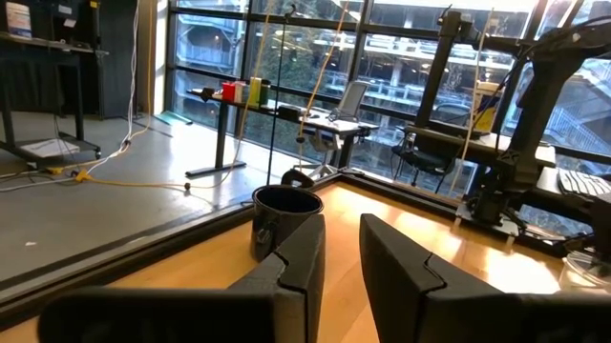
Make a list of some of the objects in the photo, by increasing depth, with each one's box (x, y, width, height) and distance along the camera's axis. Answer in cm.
1. black standing desk: [405, 125, 151, 43]; 99.1 cm
2. black standing desk: [185, 90, 194, 87]; 208.9 cm
3. black standing desk: [0, 32, 107, 137]; 225.4 cm
4. red box: [222, 83, 13, 19]; 231.3 cm
5. gray office chair: [301, 81, 68, 96]; 236.2 cm

